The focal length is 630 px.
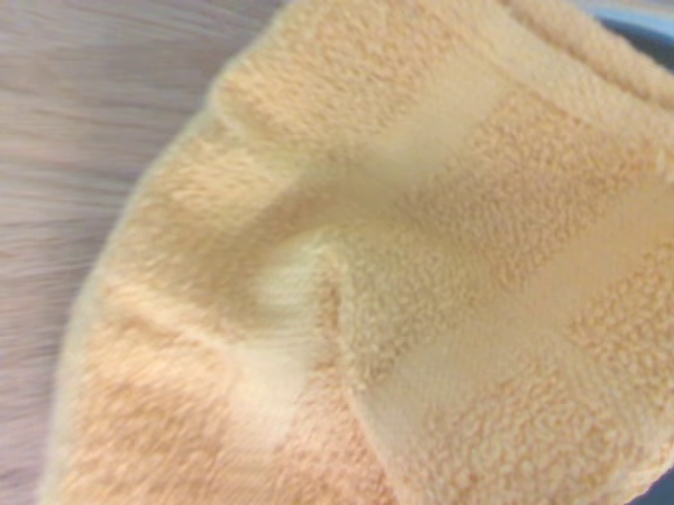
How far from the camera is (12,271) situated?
0.19 metres

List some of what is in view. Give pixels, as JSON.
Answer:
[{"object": "crumpled orange towel", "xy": [400, 274]}]

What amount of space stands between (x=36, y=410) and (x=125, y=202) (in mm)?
71

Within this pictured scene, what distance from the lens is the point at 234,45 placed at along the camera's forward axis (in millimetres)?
188

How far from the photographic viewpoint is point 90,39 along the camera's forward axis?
0.19 m

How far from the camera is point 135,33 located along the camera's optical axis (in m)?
0.19

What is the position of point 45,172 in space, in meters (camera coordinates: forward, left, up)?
(0.192, 0.090, 0.025)

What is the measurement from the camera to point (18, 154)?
0.19 metres

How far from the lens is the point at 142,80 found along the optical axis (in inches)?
7.44

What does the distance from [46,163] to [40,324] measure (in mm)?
49

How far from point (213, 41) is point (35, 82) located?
54mm

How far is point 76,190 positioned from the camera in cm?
19.2

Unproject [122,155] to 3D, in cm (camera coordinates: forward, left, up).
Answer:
(19.1, 6.7, 3.0)

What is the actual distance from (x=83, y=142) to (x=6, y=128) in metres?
0.02

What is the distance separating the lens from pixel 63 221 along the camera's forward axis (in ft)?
0.63
